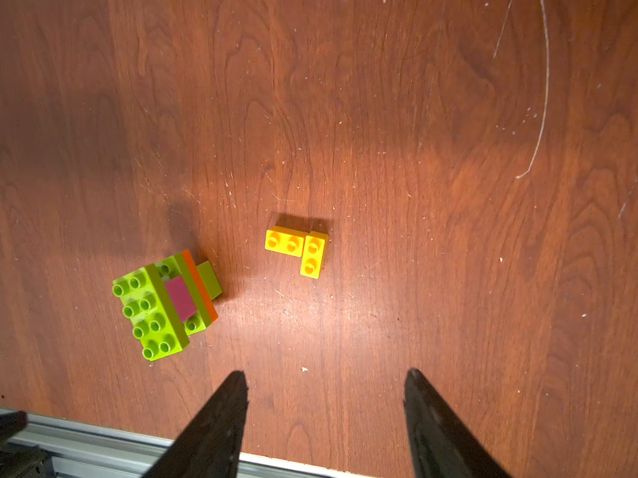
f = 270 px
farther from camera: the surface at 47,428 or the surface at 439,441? the surface at 47,428
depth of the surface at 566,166 0.18 m
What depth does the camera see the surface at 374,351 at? 0.24 m
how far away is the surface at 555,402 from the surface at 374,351 0.15 m
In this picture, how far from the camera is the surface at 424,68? 0.19 m
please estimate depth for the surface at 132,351 0.30 m
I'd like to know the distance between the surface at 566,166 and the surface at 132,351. 0.43 m
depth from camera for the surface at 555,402 0.22 m
